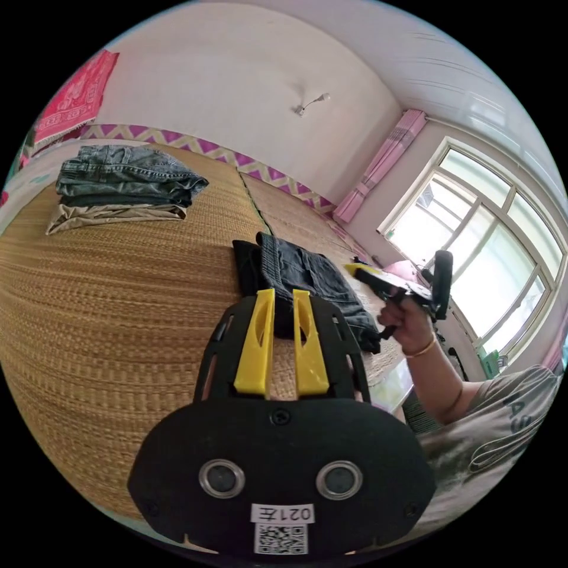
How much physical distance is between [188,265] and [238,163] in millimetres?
1736

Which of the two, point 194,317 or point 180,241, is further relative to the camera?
point 180,241

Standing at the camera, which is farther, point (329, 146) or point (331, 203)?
point (331, 203)

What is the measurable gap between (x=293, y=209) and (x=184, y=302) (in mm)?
1159

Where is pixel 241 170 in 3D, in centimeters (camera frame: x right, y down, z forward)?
(-46.0, -126.0, 148.5)

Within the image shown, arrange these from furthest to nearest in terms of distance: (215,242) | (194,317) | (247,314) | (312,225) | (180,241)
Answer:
(312,225)
(215,242)
(180,241)
(194,317)
(247,314)

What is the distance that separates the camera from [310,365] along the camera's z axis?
0.071 meters

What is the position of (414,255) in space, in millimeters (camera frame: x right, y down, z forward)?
(1469, -371, 1529)

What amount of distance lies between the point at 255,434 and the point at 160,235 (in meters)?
0.394

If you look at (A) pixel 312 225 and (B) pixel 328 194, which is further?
(B) pixel 328 194

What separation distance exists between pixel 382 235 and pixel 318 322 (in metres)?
2.047

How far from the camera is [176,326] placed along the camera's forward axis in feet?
0.655

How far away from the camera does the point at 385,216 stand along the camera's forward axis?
1667 millimetres

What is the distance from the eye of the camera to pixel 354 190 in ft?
5.979

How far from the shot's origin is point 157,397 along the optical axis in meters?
0.126

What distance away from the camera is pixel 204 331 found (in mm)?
219

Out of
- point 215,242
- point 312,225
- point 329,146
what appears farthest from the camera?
point 329,146

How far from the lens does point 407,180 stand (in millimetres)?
1406

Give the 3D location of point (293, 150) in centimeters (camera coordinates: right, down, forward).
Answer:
(9.4, -154.9, 148.9)

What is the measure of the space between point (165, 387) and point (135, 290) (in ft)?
0.492

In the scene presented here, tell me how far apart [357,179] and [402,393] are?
2542 millimetres

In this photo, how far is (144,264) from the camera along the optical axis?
0.227 meters

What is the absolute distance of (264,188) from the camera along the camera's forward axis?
131.9cm
